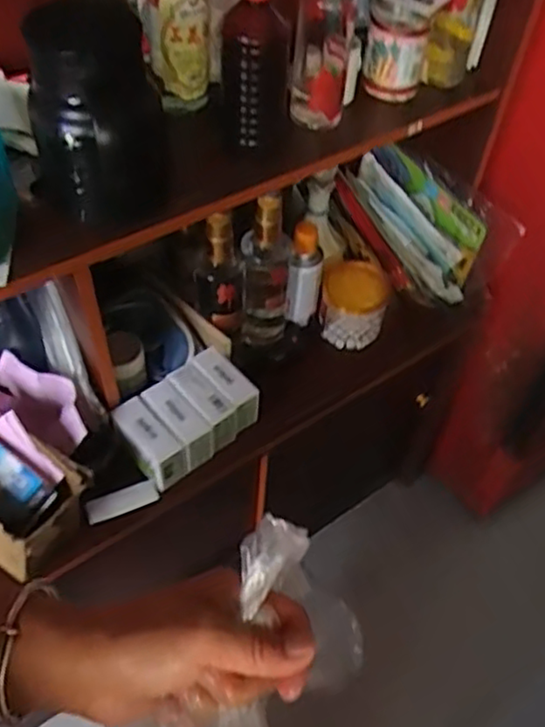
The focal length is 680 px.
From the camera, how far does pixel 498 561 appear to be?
1779 millimetres

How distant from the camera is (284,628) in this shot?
1.074ft

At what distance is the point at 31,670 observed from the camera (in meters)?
0.311

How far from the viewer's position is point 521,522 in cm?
176.2

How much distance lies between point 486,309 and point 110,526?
695 mm

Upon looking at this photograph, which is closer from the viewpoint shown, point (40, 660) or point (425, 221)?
point (40, 660)

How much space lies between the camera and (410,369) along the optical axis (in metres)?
1.071

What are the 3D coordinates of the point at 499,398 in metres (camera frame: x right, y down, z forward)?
(0.425, 0.067, 1.248)

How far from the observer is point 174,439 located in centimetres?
83.7

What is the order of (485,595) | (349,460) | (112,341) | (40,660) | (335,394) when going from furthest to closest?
(485,595), (349,460), (335,394), (112,341), (40,660)

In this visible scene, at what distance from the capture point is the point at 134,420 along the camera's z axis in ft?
2.750

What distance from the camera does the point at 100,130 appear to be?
588mm

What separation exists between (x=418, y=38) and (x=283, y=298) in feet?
1.258

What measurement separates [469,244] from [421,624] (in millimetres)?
1012

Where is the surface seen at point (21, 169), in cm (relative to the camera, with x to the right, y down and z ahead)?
(-24.4, -18.9, 68.4)

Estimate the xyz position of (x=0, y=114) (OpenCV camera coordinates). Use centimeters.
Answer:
(-26.8, -24.5, 69.5)

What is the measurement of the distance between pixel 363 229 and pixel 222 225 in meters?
0.301

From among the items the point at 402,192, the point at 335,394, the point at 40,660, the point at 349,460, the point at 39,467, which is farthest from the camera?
the point at 349,460

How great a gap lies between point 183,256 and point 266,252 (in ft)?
0.395

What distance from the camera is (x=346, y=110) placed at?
2.846ft

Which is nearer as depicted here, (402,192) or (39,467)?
(39,467)

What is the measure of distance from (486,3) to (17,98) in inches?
22.82
